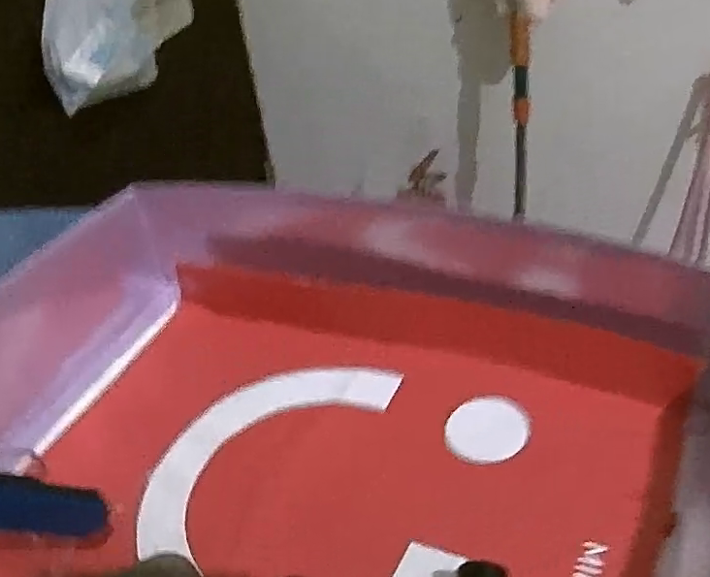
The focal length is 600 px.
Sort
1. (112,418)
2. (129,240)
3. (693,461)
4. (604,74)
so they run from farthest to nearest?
(604,74), (129,240), (112,418), (693,461)

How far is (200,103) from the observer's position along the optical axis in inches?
51.59

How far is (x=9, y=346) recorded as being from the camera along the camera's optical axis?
25.1cm

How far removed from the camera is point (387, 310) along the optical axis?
261 millimetres

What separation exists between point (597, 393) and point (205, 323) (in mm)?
195

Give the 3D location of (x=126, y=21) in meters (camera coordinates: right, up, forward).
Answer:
(-0.375, 0.496, 0.923)

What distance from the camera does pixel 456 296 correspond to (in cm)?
25.2

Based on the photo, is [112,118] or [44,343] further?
[112,118]

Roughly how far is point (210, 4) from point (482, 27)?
1.976ft

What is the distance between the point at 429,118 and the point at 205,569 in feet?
4.13

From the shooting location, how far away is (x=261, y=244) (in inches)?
11.39

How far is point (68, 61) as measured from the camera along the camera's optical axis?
34.63 inches

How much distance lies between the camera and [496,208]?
4.483 feet

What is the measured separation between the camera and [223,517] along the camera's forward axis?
20.3 cm

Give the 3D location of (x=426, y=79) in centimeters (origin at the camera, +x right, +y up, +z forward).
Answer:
(15.8, 47.7, 127.2)

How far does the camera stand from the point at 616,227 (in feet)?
4.04

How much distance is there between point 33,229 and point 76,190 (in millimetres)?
623

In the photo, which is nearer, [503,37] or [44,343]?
[44,343]

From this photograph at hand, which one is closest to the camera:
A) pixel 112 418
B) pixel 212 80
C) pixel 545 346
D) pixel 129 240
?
pixel 545 346

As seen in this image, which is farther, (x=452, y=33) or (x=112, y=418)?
(x=452, y=33)

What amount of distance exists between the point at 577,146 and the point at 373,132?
0.48 m

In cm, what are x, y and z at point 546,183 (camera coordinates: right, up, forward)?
(41.4, 24.9, 126.0)

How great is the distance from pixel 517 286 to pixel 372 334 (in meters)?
0.07
